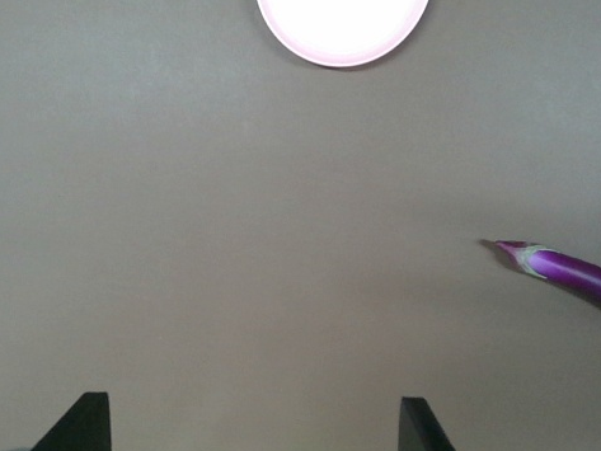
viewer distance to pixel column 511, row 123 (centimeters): 59.8
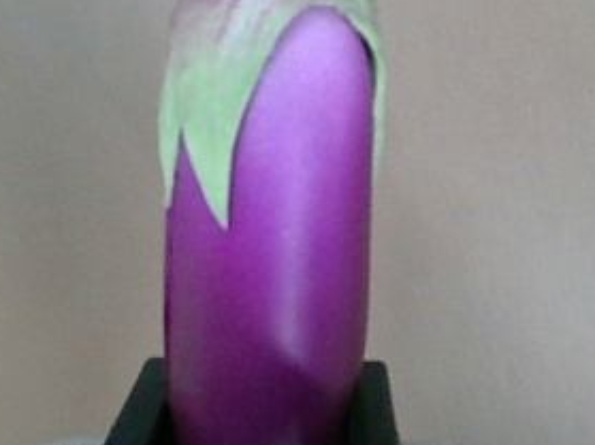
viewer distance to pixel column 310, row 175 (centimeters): 13.1
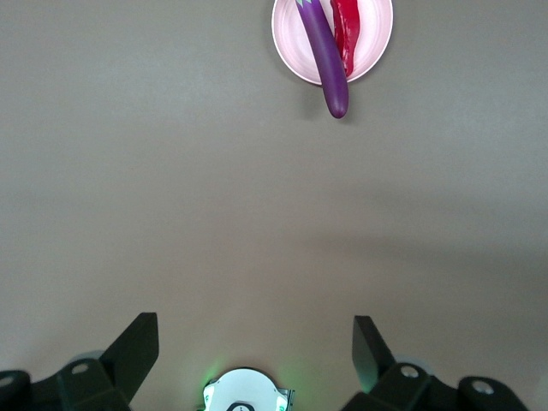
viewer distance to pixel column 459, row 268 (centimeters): 65.3
